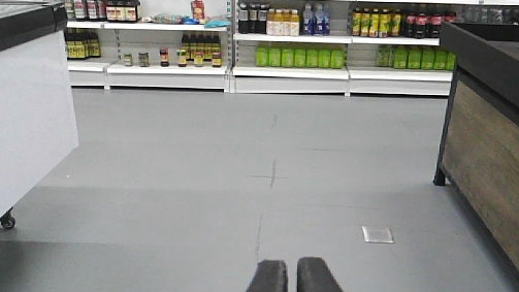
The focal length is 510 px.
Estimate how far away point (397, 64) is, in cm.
411.6
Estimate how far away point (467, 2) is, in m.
3.785
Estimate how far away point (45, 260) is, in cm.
182.7
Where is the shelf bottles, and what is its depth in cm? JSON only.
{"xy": [289, 22], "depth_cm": 386.7}
